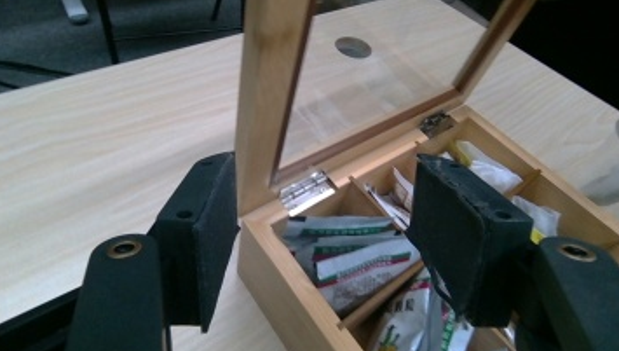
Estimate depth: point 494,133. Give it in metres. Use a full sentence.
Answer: In this image, the depth of point 494,133 is roughly 0.32m.
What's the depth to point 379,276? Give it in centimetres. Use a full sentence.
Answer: The range from the camera to point 379,276 is 22cm.
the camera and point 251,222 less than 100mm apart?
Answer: nope
